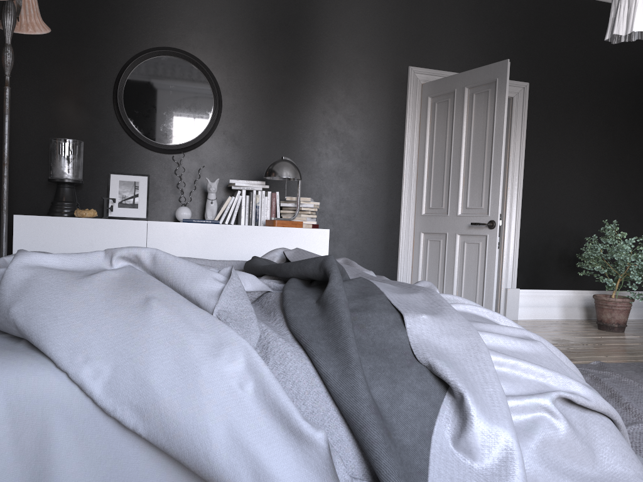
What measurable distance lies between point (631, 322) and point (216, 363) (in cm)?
616

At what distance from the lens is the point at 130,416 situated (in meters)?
1.21

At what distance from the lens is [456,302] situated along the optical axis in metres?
1.85

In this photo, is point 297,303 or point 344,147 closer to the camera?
point 297,303

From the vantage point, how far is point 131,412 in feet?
3.97

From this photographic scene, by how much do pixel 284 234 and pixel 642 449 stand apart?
9.66ft

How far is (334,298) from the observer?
4.80ft

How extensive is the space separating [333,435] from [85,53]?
4.52 metres

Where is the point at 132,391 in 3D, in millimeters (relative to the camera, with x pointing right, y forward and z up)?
(-413, 1214, -305)

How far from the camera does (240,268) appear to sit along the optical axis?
108 inches

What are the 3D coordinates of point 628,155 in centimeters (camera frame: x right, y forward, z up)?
(349, 634, 110)

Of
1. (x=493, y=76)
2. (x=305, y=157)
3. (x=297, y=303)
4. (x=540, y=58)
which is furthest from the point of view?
(x=540, y=58)

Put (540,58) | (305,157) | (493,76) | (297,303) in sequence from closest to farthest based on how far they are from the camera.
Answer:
(297,303), (493,76), (305,157), (540,58)

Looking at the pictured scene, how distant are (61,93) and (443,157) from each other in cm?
344

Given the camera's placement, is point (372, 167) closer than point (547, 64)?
Yes

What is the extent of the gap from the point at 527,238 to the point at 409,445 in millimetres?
5241

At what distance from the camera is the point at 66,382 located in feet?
4.01

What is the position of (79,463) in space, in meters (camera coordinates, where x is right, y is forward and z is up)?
(-0.53, 1.23, -0.47)

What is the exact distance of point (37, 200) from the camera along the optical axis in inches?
183

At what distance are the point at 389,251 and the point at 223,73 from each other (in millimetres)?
2312

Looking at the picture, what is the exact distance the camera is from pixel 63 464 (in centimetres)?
121

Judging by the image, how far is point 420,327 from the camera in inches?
57.4

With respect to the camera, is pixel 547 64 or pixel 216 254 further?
pixel 547 64
